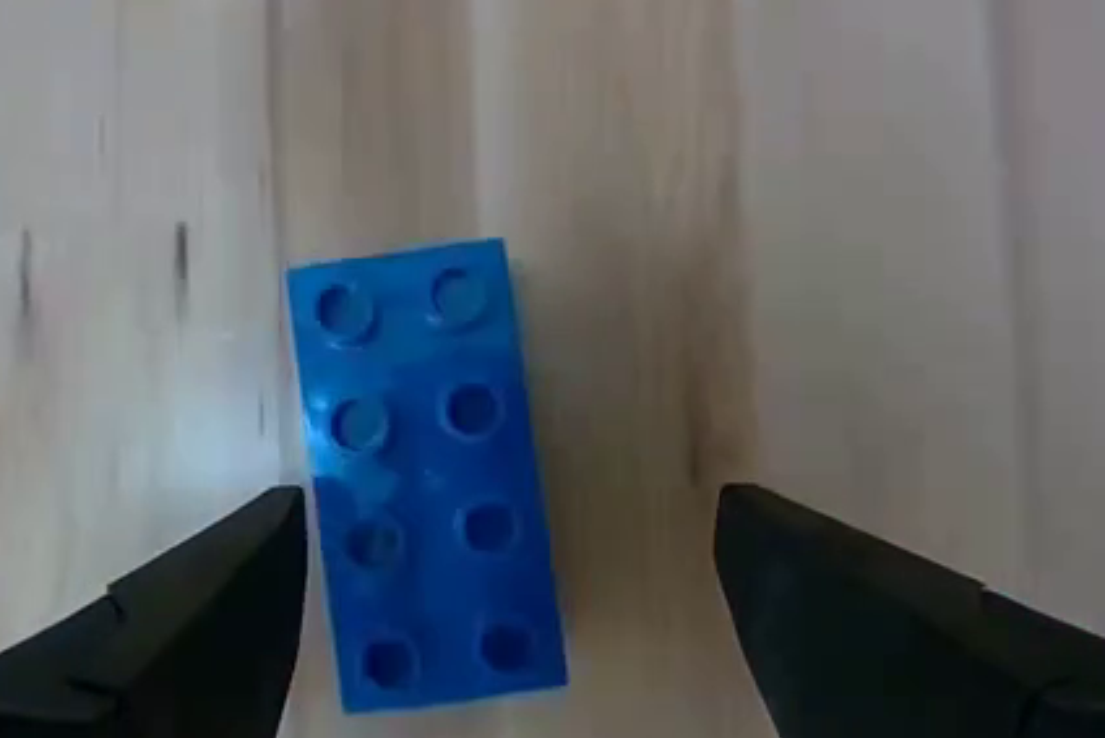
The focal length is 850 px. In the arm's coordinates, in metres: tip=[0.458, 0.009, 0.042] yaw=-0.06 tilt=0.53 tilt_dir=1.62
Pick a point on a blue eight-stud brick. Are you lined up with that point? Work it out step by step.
Blue eight-stud brick: pixel (426, 478)
Going straight down, the gripper lands at: (510, 530)
Offset right in the image ≈ -0.011 m
Offset up in the image ≈ 0.007 m
Image right, in the arm's axes = (cos(yaw), sin(yaw)) = (cos(-0.06), sin(-0.06)) = (0.998, -0.060)
Image up, in the arm's axes = (-sin(yaw), cos(yaw)) = (0.060, 0.998)
Move = offset right × image right + offset up × image up = -0.011 × (0.998, -0.060) + 0.007 × (0.060, 0.998) = (-0.011, 0.008) m
Target = tip + move = (0.458, 0.009) + (-0.011, 0.008) = (0.447, 0.017) m
Length of the move = √((-0.011)² + 0.008²) = 0.014 m
Lined up (within 0.02 m)? 0.014 < 0.02, so yes
